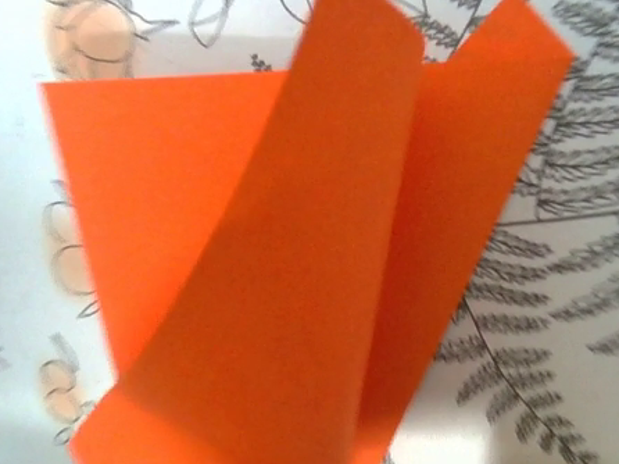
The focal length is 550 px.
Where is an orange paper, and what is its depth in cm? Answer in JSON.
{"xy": [286, 227], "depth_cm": 9.0}
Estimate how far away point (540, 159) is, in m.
0.081
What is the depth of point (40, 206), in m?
0.112
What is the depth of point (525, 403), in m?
0.094
